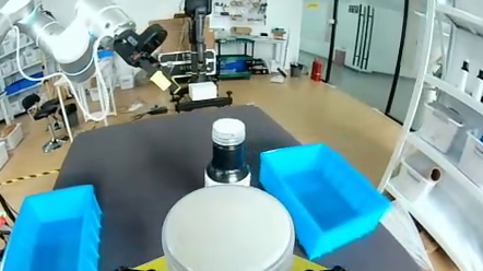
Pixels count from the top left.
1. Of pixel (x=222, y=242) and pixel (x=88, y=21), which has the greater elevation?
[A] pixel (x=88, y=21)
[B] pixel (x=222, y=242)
[A]
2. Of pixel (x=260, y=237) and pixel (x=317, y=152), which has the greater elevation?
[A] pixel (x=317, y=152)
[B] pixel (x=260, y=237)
[B]
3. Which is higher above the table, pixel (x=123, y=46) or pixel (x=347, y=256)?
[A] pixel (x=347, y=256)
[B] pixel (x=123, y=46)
[B]
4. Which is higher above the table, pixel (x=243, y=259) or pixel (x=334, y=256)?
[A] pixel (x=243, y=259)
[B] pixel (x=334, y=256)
[A]
